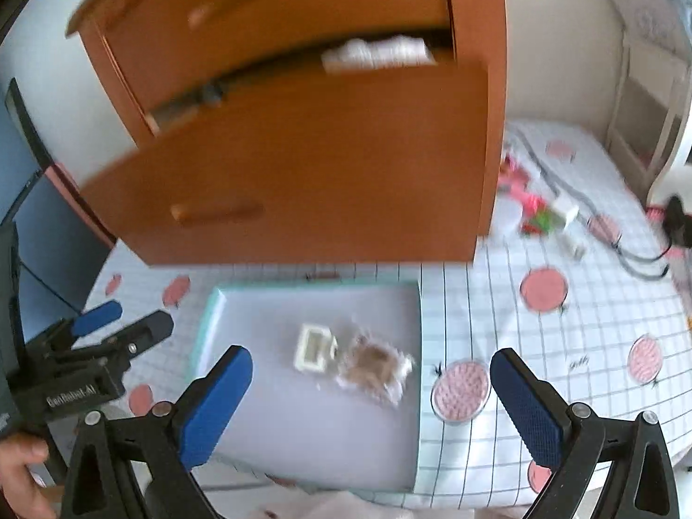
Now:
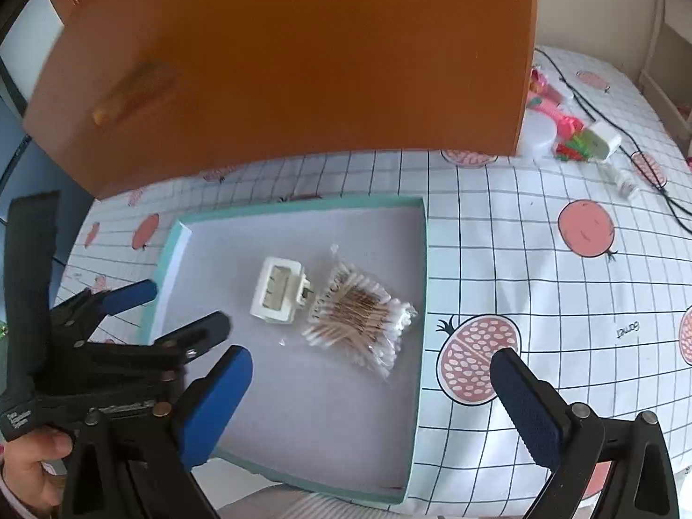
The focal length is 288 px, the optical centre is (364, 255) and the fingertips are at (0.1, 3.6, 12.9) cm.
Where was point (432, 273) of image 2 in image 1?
[425, 332]
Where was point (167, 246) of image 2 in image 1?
[208, 308]
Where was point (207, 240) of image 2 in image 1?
[245, 306]
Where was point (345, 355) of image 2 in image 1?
[365, 393]
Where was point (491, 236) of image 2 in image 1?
[468, 303]
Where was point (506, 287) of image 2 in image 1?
[479, 339]
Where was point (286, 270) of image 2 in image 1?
[319, 334]
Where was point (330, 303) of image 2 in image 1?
[355, 358]
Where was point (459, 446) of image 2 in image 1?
[450, 453]
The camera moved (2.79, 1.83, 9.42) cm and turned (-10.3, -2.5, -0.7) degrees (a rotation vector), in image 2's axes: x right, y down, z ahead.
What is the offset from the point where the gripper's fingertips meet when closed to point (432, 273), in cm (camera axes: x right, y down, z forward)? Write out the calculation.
In image 1: (425, 332)
Lens distortion: small
Without the rotation = (425, 332) rotated by (10.3, 2.5, 0.7) degrees = (436, 280)
Disparity in y = 280 - 273 = 7 px, too small to triangulate
Estimated depth: about 23.5 cm
Right of the camera: about 5.7 cm
Down from the camera: about 1.4 cm
From the fingertips = (right, down, depth) - fingertips = (5.7, 1.4, 23.5) - (0.1, 3.6, 12.9) = (5.6, -2.2, 10.6) cm
Between the fingers? no
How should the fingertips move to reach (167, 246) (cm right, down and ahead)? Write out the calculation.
In image 1: (208, 308)
Lens distortion: too large to triangulate
Estimated depth: about 27.1 cm
Right of the camera: about -22.2 cm
Down from the camera: about -1.0 cm
From the fingertips = (right, down, depth) - fingertips = (-22.2, -1.0, 27.1) - (0.1, 3.6, 12.9) = (-22.3, -4.6, 14.2) cm
Between the fingers? no
